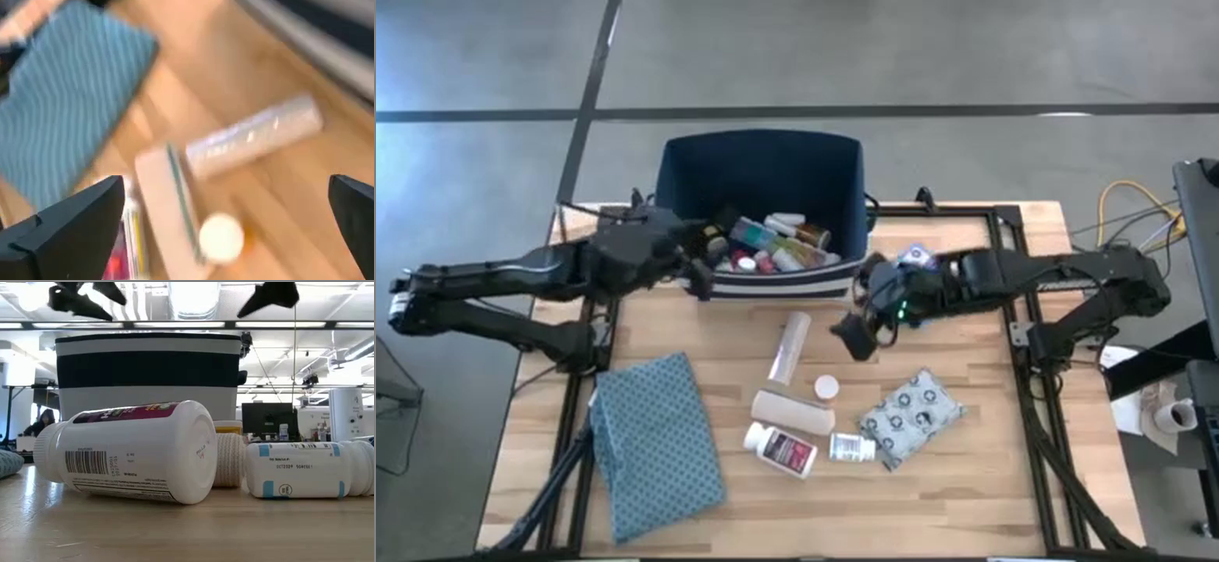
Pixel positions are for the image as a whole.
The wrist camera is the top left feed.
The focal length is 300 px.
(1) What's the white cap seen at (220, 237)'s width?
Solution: 1.8 inches
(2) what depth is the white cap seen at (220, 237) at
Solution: 11.8 inches
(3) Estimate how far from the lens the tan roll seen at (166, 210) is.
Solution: 13.7 inches
